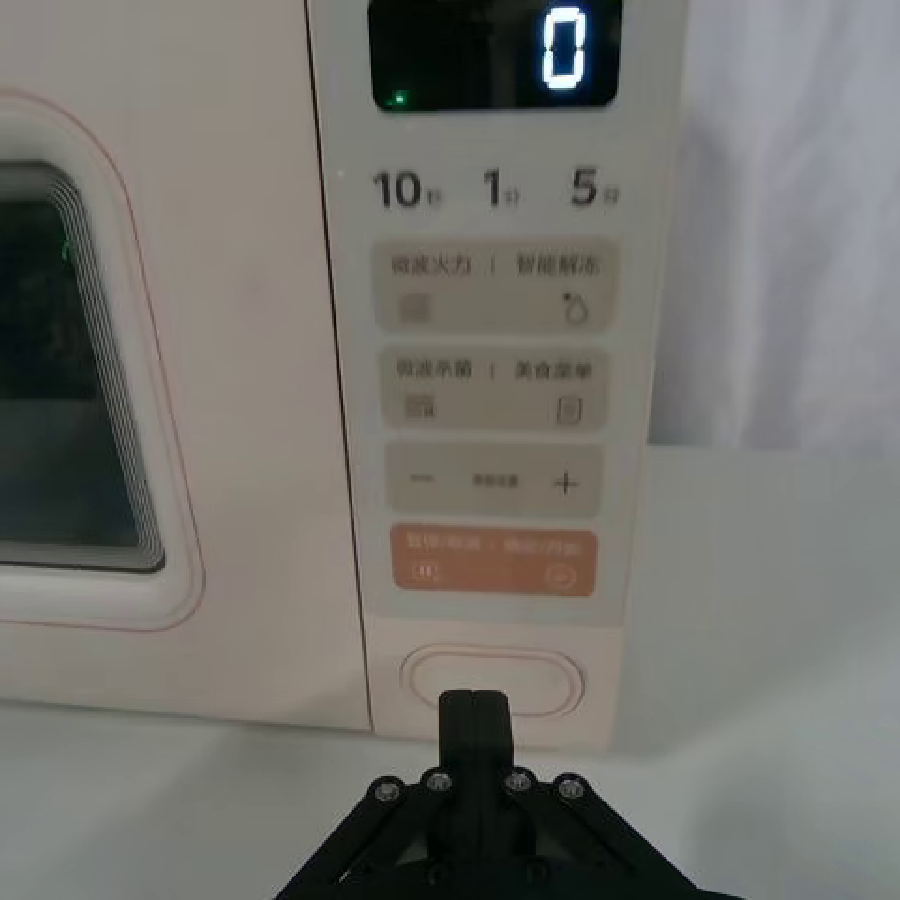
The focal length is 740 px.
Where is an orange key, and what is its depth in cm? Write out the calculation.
Position in the image: (494, 559)
Opposite edges: (391, 556), (596, 564)
Size in the image = √((596 - 391)² + (564 - 556)²) = 205 px
Physical size ≈ 5.8 cm
Distance = focal length × physical size / size in the image = 740 × 5.8 / 205 = 20.9 cm
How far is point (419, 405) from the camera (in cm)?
19.3
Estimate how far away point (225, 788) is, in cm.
24.8
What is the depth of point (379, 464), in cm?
20.2
